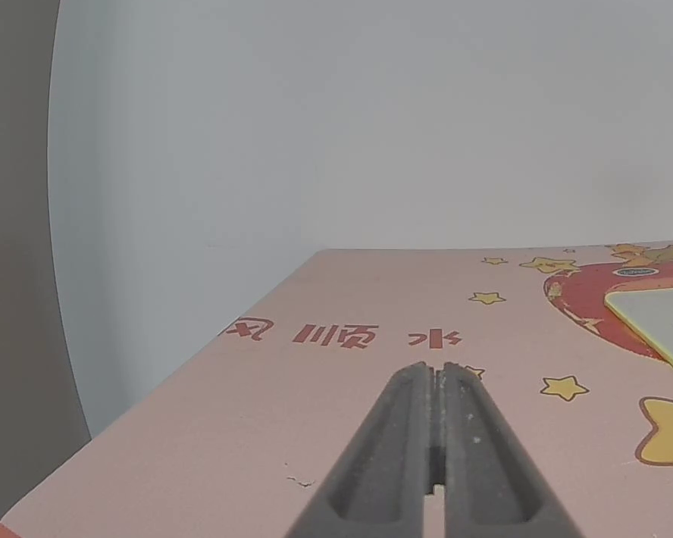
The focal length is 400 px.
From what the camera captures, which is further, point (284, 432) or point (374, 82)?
point (374, 82)

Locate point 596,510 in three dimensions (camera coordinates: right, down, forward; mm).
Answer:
(101, 110, 137)

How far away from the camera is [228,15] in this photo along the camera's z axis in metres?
0.617

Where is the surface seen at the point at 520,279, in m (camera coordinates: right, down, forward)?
(0.218, 0.020, 0.447)

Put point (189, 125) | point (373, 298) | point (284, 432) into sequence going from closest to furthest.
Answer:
1. point (284, 432)
2. point (373, 298)
3. point (189, 125)

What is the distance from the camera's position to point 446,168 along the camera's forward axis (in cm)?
60.4

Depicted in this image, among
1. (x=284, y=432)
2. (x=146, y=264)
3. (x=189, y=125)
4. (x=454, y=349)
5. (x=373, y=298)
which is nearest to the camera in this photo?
(x=284, y=432)

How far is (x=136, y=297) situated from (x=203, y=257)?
0.191 metres

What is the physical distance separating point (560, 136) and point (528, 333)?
1.349 ft

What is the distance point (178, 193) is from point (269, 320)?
1.454 ft

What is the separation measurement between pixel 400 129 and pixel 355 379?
1.486ft

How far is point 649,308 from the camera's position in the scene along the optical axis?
1.009 feet

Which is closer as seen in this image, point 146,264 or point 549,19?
point 549,19

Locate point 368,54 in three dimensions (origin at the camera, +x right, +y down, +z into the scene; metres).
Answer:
(0.042, -0.348, 0.583)

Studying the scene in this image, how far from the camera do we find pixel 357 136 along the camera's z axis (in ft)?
2.042

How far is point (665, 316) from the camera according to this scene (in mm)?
285

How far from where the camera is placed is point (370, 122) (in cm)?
61.2

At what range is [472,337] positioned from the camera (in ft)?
1.043

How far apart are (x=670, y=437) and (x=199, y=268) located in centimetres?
72.6

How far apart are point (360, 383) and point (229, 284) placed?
0.515 meters

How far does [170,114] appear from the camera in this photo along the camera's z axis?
27.06 inches

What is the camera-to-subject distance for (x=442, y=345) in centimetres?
31.1

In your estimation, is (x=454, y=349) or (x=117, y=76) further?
(x=117, y=76)
